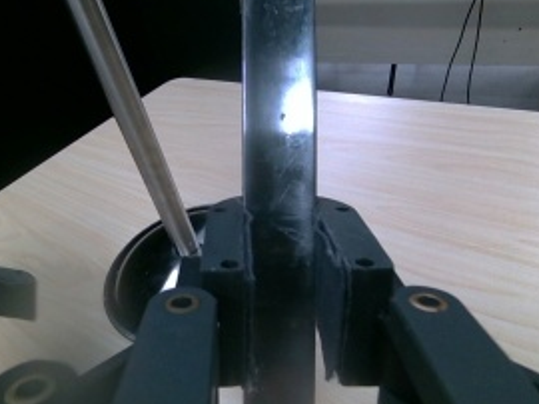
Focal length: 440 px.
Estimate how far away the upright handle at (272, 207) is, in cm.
9.1
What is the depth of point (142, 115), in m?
0.258
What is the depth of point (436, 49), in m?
1.326
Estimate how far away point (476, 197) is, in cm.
32.7
